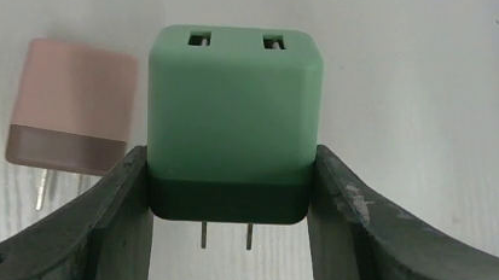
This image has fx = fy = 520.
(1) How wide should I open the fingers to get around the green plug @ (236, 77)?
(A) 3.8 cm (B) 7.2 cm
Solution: (A) 3.8 cm
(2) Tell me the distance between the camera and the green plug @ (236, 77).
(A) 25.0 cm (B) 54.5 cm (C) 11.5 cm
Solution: (C) 11.5 cm
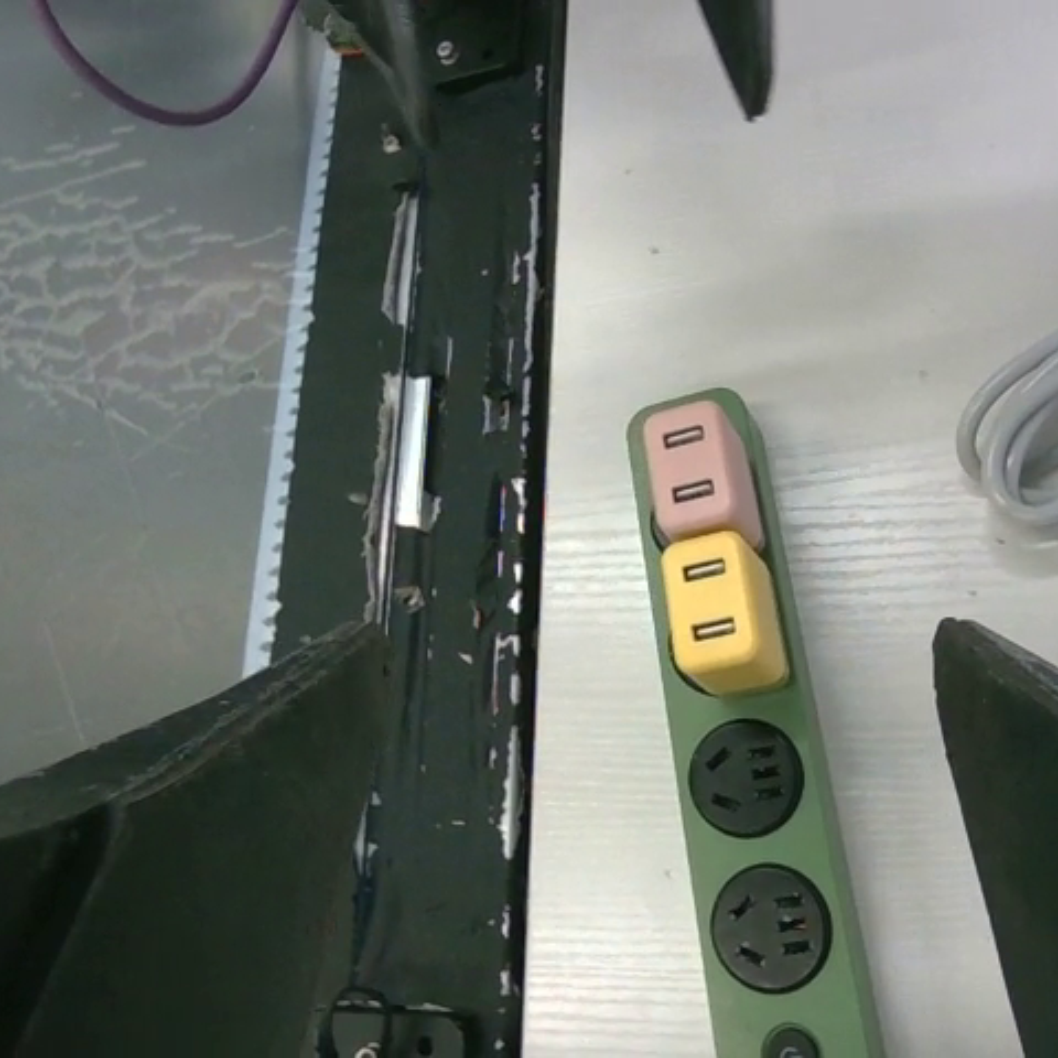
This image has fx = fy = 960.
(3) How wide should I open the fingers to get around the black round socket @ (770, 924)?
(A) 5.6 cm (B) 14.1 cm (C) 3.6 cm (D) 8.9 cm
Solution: (C) 3.6 cm
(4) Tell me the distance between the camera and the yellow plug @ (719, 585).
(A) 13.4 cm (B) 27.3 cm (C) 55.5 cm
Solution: (B) 27.3 cm
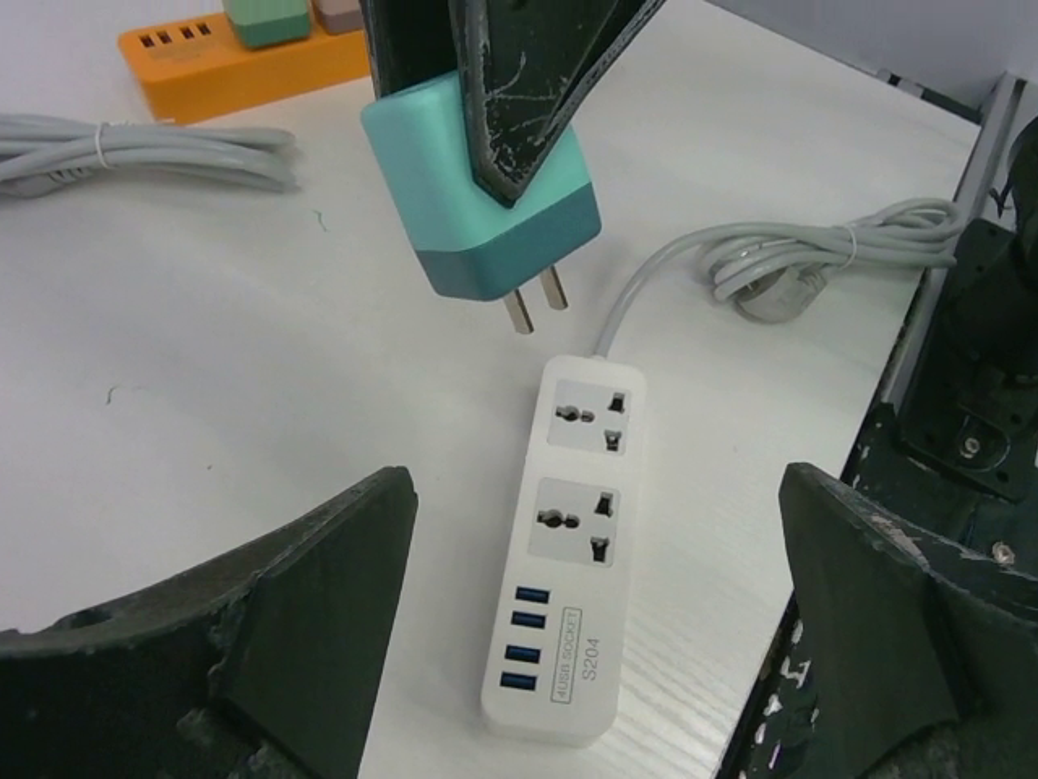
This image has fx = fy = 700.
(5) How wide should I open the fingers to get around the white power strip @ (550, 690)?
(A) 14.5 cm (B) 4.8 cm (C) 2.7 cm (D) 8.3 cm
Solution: (B) 4.8 cm
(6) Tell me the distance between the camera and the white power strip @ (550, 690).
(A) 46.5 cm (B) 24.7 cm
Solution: (B) 24.7 cm
